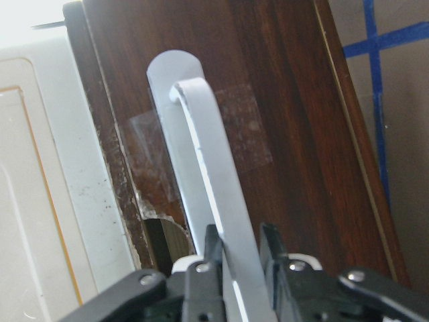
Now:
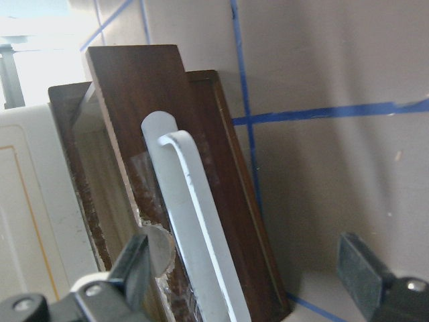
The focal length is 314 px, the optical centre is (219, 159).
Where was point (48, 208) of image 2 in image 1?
[66, 174]
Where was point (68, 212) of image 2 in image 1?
[91, 180]
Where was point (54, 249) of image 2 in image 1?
[73, 231]
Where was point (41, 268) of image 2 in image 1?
[55, 254]
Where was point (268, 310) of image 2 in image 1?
out of view
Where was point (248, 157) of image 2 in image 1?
[367, 107]
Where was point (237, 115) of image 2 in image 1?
[353, 38]
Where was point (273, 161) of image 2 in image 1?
[416, 112]
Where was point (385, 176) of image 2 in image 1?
out of view
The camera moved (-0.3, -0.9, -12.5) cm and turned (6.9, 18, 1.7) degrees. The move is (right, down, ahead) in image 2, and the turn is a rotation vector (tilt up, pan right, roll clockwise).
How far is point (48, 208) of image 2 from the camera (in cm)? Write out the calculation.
Match in image 1: (66, 174)
Lens distortion: small
Without the rotation = (66, 174) rotated by (-6.9, -18, -1.7) degrees = (-87, 229)
Disparity in x = -87 − 48 = -135 px
Pixels from centre = -87 − 219 = -306 px
Depth = (focal length × move right − pixels from centre × move ahead) / disparity = (314 × (-0.3) − (-306) × (-12.5)) / (-135) = (-94.2 − 3825) / (-135) = -3919.2 / (-135) = 29.0 cm
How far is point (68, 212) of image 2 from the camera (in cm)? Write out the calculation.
Match in image 1: (91, 180)
Lens distortion: small
Without the rotation = (91, 180) rotated by (-6.9, -18, -1.7) degrees = (-49, 234)
Disparity in x = -49 − 68 = -117 px
Pixels from centre = -49 − 219 = -268 px
Depth = (focal length × move right − pixels from centre × move ahead) / disparity = (314 × (-0.3) − (-268) × (-12.5)) / (-117) = (-94.2 − 3350) / (-117) = -3444.2 / (-117) = 29.4 cm
